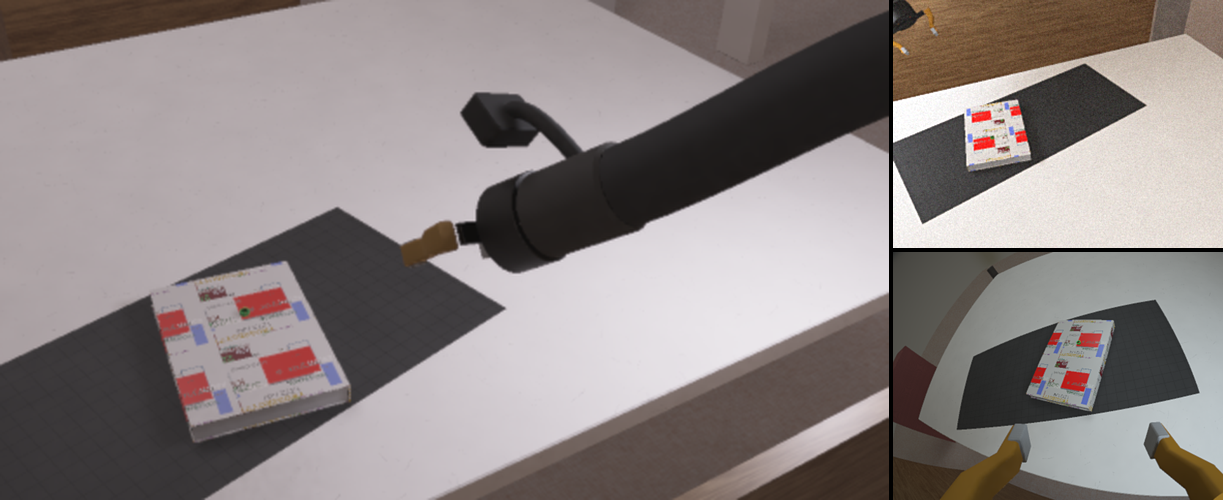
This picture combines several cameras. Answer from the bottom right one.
TCP advance needed to reach the book: 0.273 meters.
the book offset left or right of the jaws: 0.013 meters left.
